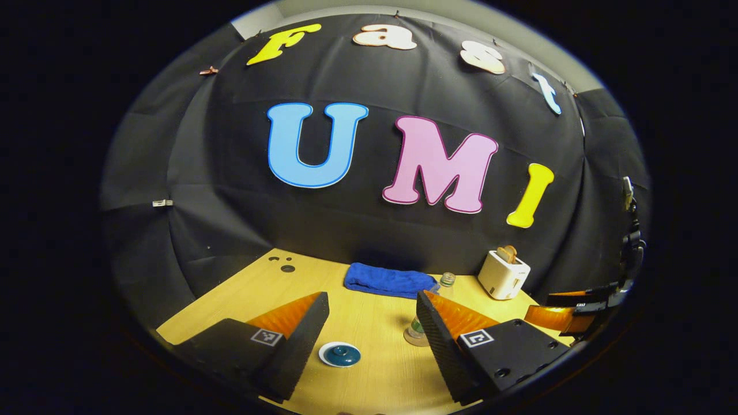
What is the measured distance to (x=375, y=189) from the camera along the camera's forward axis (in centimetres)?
57.0

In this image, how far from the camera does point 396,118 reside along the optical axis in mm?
484

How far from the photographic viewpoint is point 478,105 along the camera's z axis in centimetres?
43.8

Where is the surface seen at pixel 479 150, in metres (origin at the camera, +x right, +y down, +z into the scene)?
(0.356, -0.231, 0.484)

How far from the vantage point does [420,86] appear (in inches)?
17.32

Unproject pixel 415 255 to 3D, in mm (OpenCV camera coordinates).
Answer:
(174, 175, 651)

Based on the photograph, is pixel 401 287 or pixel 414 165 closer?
pixel 414 165

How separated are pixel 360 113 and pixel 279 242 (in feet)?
2.062

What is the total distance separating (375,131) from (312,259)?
0.612m

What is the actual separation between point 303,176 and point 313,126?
0.612 ft

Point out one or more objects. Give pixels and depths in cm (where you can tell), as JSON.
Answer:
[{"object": "bottle", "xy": [447, 280], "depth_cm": 31.4}, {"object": "teacup", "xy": [341, 354]}, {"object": "wooden table", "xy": [369, 323], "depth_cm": 41.4}]

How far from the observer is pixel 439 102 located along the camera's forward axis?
0.453m

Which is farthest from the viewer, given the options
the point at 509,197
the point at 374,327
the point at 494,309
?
the point at 509,197

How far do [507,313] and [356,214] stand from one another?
2.251 ft

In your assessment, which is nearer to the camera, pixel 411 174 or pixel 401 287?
pixel 411 174

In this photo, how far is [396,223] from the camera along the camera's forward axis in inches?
23.92

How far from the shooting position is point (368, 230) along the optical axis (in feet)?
2.061

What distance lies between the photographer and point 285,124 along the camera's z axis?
49.5 cm
